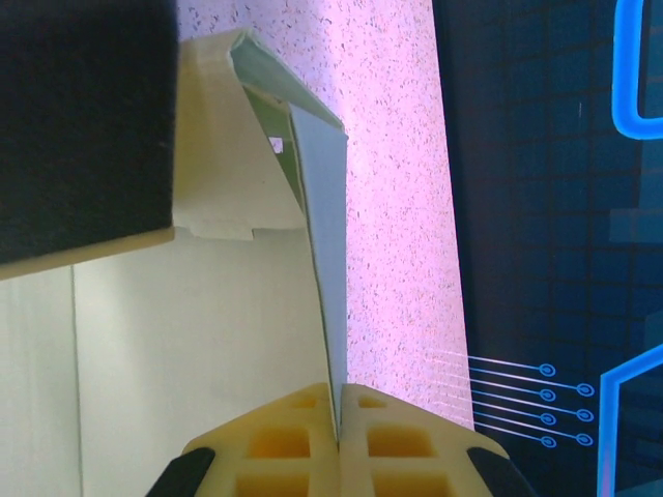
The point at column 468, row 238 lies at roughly 47.0 cm from the camera.
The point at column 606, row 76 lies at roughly 34.5 cm from the camera.
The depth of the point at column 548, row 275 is 43.7 cm.
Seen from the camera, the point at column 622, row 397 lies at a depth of 44.3 cm.
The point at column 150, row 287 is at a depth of 14.0 cm.
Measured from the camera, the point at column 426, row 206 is 38.1 cm away.
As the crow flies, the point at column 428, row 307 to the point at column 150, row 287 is 30.3 cm.
